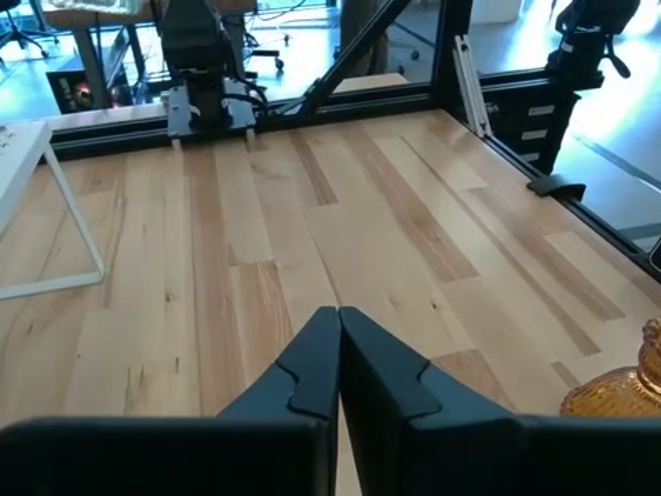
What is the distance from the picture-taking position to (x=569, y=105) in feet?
2.578

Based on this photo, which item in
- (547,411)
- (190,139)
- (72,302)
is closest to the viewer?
(547,411)

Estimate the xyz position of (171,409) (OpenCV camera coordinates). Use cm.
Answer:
(-11.5, 11.7, 31.3)

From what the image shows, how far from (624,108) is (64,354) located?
343.7 cm

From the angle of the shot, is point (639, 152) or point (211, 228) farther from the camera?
point (639, 152)

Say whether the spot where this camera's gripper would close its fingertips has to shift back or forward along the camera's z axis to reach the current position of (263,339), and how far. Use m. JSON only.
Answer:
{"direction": "forward", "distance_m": 0.255}

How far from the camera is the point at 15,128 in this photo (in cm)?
32.7

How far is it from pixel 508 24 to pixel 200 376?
440.2cm

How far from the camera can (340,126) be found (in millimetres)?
697

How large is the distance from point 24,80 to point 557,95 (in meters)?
3.994

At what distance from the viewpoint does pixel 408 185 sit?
1.818 ft

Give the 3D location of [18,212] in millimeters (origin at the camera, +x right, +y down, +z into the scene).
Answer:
(-383, -43, 519)

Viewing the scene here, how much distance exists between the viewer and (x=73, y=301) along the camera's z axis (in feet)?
1.311

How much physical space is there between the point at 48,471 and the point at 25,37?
5.018 meters

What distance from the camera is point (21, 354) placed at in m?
0.350

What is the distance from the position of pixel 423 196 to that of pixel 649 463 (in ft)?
1.679

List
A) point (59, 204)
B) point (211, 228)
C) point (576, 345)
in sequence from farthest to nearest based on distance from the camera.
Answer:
point (59, 204)
point (211, 228)
point (576, 345)

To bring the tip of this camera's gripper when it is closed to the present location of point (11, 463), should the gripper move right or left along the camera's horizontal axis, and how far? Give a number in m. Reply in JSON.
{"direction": "left", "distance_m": 0.028}

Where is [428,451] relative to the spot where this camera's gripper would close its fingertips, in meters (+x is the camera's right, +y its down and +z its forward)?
(0.009, 0.003, -0.058)

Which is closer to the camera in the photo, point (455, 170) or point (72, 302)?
point (72, 302)

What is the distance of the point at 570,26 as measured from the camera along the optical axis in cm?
74.2

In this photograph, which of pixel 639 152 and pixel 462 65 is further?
pixel 639 152

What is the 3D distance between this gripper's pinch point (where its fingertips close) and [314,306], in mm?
288

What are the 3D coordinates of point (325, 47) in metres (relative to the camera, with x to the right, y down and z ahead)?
(-0.043, -1.616, 3.608)

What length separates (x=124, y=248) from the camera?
1.515 ft

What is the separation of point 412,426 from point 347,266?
0.380m

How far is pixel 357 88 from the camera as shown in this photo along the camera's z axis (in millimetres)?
802
